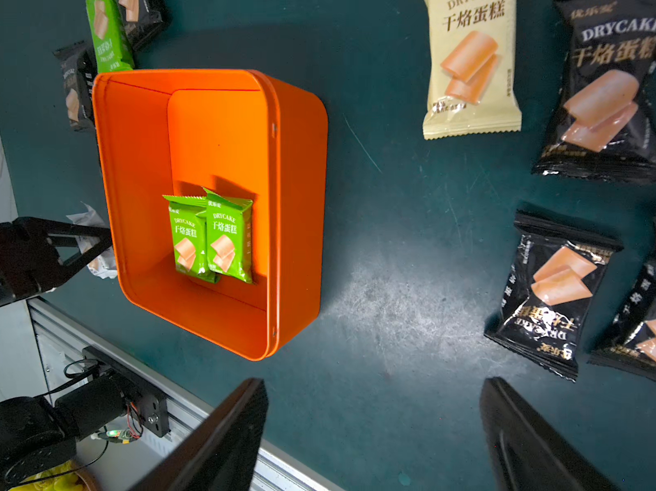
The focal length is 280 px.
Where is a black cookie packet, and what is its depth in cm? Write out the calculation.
Position in the image: (562, 257)
Opposite edges: (525, 356), (570, 226)
Size in pixels = √((570 - 525)² + (356 - 226)²) = 138 px
Real size ≈ 7.9 cm
Distance = focal length · real size / size in pixels = 280 · 7.9 / 138 = 16.0 cm
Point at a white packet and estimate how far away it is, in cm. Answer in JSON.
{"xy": [105, 267], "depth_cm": 32.4}
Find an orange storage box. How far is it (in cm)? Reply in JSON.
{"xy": [225, 130], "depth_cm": 25.2}
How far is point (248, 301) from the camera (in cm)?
27.8
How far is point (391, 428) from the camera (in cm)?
24.2
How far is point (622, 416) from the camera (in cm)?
16.8
